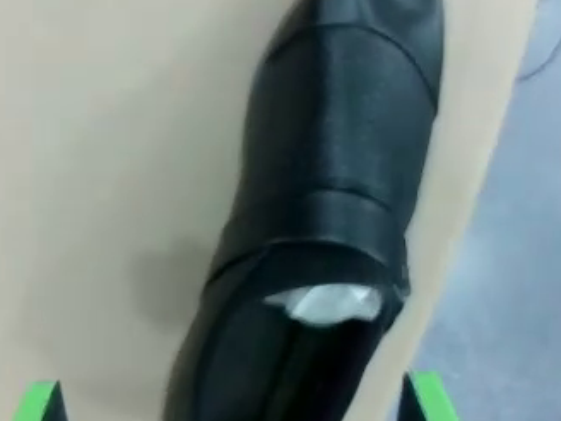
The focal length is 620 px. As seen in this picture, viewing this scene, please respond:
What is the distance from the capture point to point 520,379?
4.713ft

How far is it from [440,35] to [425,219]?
0.097 metres

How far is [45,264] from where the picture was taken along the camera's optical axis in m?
0.284

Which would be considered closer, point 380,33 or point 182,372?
point 182,372

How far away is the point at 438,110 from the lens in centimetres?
31.6

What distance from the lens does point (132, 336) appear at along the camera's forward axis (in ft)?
0.980

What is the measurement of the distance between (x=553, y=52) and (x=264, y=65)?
1.262 m

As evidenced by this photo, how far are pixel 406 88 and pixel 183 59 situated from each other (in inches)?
4.06

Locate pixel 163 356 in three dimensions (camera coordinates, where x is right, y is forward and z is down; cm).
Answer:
(-5.8, 30.4, 7.4)

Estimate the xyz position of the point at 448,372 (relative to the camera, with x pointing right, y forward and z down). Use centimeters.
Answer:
(39.6, 138.3, 37.3)

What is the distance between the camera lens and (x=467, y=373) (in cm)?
139.6

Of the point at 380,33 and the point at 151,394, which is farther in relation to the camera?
the point at 151,394

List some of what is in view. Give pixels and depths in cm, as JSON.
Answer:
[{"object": "shoe", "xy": [318, 218], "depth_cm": 21.7}]

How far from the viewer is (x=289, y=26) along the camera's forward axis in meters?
0.272

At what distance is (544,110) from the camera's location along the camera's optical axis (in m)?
1.342

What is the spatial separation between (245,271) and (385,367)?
0.483ft

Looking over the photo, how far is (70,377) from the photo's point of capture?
0.968ft

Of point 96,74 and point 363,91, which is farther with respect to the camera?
point 96,74
